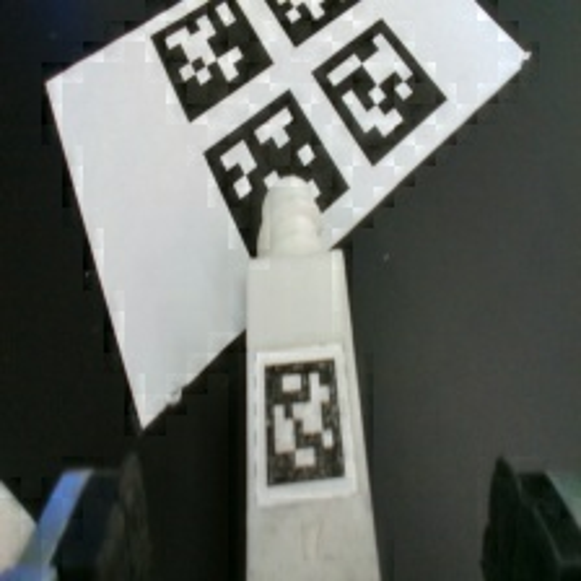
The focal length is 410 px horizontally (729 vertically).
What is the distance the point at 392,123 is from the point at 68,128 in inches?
6.01

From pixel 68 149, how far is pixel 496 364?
7.38 inches

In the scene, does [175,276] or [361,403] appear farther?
[175,276]

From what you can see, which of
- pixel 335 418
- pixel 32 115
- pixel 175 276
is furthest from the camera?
pixel 32 115

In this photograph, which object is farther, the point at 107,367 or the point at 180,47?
the point at 180,47

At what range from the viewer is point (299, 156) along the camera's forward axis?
0.608ft

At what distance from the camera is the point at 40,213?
174 mm

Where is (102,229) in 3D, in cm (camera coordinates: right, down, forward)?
(-8.0, -1.3, 17.1)

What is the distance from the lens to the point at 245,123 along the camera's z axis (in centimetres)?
19.4

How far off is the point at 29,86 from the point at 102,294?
0.308 ft

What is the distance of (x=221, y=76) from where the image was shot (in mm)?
207

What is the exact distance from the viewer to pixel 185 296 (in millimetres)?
158

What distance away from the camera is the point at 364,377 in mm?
145

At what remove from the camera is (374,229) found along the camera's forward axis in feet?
0.558

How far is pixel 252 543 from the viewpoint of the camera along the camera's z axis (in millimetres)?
96

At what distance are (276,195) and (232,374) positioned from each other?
3.9 centimetres

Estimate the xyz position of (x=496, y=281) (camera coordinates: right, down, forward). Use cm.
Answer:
(7.9, -0.1, 16.0)

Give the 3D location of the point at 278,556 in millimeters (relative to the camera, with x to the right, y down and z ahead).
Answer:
(-4, 35, 95)

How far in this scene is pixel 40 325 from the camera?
0.506ft

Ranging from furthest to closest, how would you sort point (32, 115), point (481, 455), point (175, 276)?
point (32, 115) > point (175, 276) > point (481, 455)

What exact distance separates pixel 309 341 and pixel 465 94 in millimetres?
130

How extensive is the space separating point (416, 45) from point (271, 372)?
14.9cm

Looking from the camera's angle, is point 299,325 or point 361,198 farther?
point 361,198
